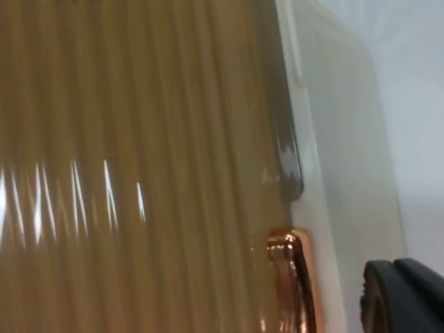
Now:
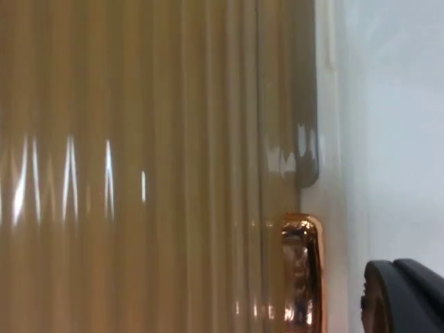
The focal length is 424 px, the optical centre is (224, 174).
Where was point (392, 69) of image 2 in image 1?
[374, 71]
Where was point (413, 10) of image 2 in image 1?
[383, 12]
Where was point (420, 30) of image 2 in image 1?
[393, 29]
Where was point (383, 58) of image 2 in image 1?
[365, 63]
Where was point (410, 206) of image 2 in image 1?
[416, 202]
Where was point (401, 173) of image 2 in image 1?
[401, 171]
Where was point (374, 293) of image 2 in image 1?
on the gripper
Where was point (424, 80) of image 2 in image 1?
[406, 77]
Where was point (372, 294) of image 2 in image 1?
on the gripper
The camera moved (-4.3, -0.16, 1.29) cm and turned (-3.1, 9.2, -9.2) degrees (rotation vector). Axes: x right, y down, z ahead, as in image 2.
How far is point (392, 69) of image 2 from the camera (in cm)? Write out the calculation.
In image 1: (374, 71)
Lens distortion: small
Corrected for the turn = (374, 71) rotated by (3.1, -9.2, 9.2) degrees = (318, 71)
Shift in x = 318 - 392 = -74 px
Pixels from centre = 318 - 224 = 94 px
Depth = (focal length * move right - pixels from centre * move ahead) / shift = (424 * (-4.3) - 94 * 1.29) / (-74) = (-1823.2 - 121.26) / (-74) = -1944.46 / (-74) = 26.3 cm
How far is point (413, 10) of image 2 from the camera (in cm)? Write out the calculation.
In image 1: (383, 12)
Lens distortion: small
Corrected for the turn = (383, 12) rotated by (3.1, -9.2, 9.2) degrees = (336, 16)
Shift in x = 336 - 413 = -77 px
Pixels from centre = 336 - 224 = 112 px
Depth = (focal length * move right - pixels from centre * move ahead) / shift = (424 * (-4.3) - 112 * 1.29) / (-77) = (-1823.2 - 144.48) / (-77) = -1967.68 / (-77) = 25.6 cm
